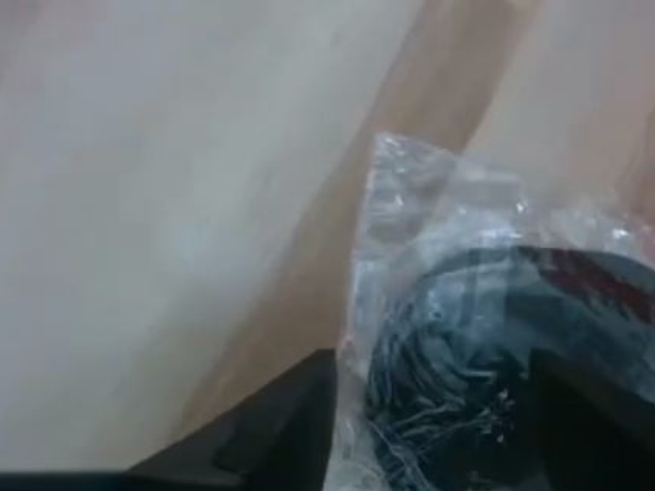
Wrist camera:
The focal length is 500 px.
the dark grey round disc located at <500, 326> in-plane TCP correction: Right: 0.016 meters / up: 0.003 meters.
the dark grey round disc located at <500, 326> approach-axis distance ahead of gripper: 0.017 meters.
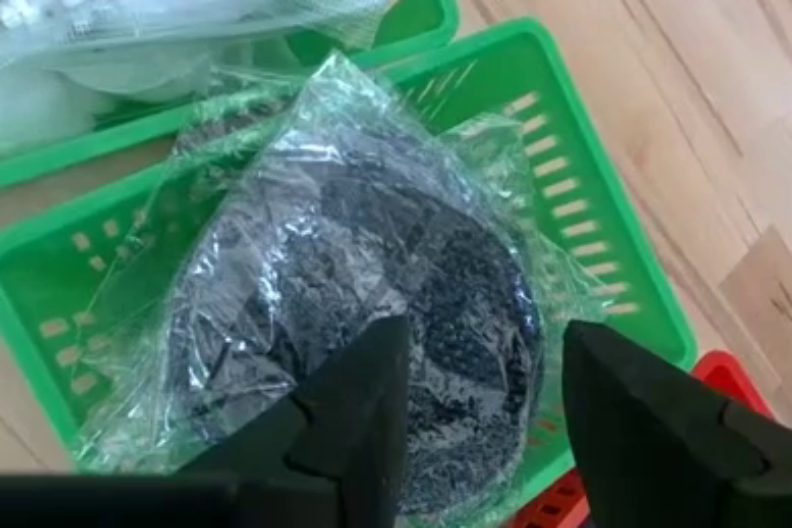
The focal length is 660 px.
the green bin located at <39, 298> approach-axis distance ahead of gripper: 0.026 meters.
